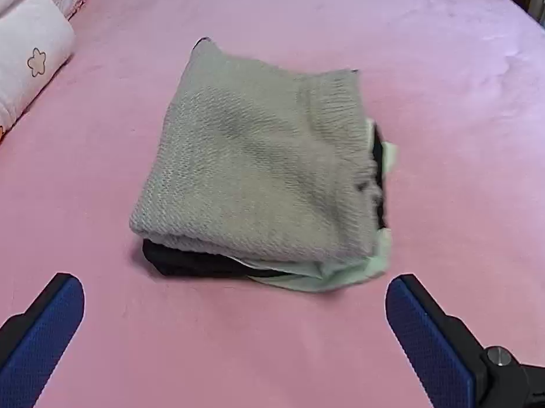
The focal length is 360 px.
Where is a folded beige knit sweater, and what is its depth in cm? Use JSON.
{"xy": [261, 154], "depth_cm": 38.9}
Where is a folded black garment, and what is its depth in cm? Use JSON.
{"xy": [185, 262], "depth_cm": 37.6}
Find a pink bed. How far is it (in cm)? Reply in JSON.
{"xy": [496, 130], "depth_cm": 50.9}
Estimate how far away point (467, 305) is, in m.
0.318
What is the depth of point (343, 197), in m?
0.333
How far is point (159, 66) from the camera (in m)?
0.729
